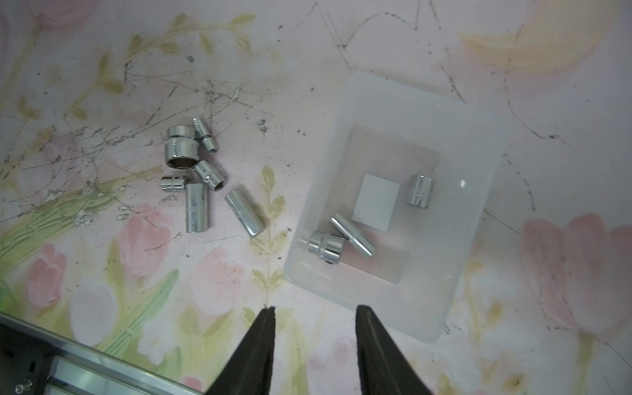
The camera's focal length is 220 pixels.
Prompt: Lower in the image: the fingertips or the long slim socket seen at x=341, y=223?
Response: The fingertips.

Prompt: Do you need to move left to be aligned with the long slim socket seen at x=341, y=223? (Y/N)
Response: N

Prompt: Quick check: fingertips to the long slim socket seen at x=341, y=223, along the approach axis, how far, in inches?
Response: Roughly 4.3 in.

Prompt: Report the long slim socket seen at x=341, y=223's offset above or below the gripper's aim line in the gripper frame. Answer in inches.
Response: 1.0 in down.

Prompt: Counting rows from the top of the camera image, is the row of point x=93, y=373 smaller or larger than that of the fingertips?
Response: Larger.

